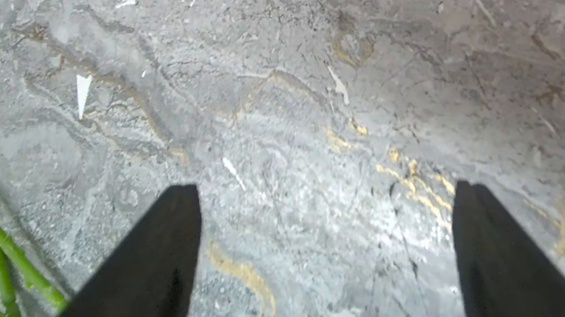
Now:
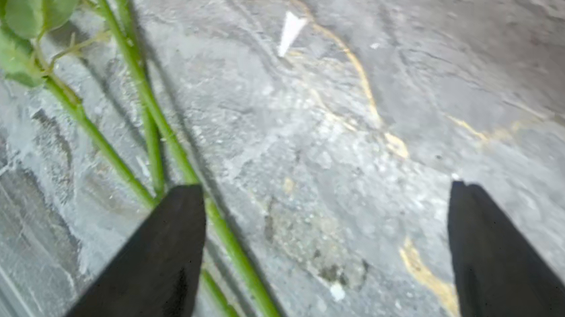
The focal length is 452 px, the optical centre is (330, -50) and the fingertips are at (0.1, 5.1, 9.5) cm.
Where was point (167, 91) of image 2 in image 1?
[1, 199]
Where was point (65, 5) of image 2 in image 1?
out of view
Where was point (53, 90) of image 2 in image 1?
out of view
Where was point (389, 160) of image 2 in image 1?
[177, 171]
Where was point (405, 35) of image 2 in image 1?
[162, 54]
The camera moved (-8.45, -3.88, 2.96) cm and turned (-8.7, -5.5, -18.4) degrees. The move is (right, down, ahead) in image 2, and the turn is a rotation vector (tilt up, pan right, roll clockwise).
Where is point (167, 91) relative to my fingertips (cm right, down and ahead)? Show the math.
In image 1: (1, 199)
Lens distortion: small
Corrected for the turn = (1, 199) rotated by (8.7, 5.5, 18.4) degrees = (33, 10)
Shift in x = 33 − 167 = -134 px
Pixels from centre = 33 − 330 = -297 px
Depth = (focal length × move right − pixels from centre × move ahead) / shift = (452 × (-8.45) − (-297) × 2.96) / (-134) = (-3819.4 − (-879.12)) / (-134) = -2940.28 / (-134) = 21.9 cm
Right of the camera ≈ -7.9 cm
Down from the camera ≈ 6.3 cm
From the fingertips = (right, down, depth) − fingertips = (-7.9, 6.3, 21.9) − (0.1, 5.1, 9.5) = (-8.0, 1.2, 12.4) cm
Would the fingertips close on that exact spot? no
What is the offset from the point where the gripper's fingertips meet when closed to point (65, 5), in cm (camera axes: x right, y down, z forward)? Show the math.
In image 1: out of view, so can't triangulate
Depth by eye ≈ 24.3 cm
Right of the camera ≈ -14.2 cm
Down from the camera ≈ 2.7 cm
From the fingertips = (right, down, depth) − fingertips = (-14.2, 2.7, 24.3) − (0.1, 5.1, 9.5) = (-14.3, -2.4, 14.8) cm
Would the fingertips close on that exact spot? no
